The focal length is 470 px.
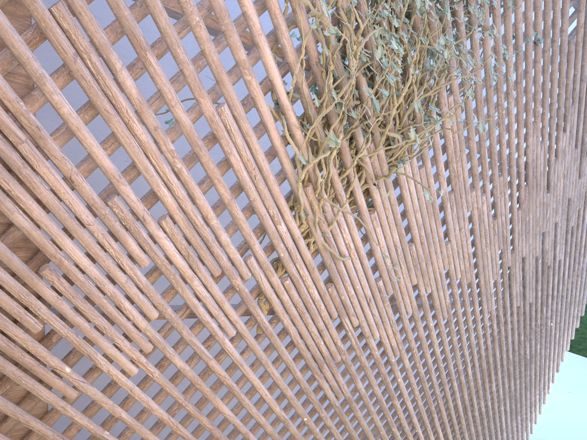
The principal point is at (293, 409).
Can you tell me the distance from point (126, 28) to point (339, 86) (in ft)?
2.33

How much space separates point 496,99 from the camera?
12.8 feet

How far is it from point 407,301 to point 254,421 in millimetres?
1901

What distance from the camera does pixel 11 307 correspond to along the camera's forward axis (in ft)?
3.59

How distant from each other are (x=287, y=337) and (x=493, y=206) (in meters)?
1.67

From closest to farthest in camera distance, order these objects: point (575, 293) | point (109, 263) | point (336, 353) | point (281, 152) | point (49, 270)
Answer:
1. point (49, 270)
2. point (109, 263)
3. point (281, 152)
4. point (336, 353)
5. point (575, 293)

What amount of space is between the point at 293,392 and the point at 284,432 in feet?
6.11

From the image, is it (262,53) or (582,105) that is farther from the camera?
(582,105)

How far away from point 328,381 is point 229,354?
59cm

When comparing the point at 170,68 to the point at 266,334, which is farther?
the point at 170,68

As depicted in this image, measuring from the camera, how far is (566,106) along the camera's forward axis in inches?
100.0

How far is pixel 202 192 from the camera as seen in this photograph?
1.31 meters

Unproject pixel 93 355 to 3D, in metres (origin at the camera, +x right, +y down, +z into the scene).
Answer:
(-0.54, -0.15, 1.28)

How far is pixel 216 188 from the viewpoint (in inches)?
52.9

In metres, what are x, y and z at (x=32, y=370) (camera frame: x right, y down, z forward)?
(-0.66, -0.10, 1.19)

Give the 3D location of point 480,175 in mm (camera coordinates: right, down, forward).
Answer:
(925, -1160, 2337)

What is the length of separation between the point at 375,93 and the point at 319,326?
81 cm

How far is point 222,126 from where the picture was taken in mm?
1266

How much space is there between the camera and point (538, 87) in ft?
7.40

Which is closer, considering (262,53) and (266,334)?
(262,53)

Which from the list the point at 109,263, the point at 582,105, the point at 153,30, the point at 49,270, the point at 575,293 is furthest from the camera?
the point at 575,293

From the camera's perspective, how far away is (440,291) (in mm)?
2399

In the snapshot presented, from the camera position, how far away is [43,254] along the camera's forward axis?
3.79ft
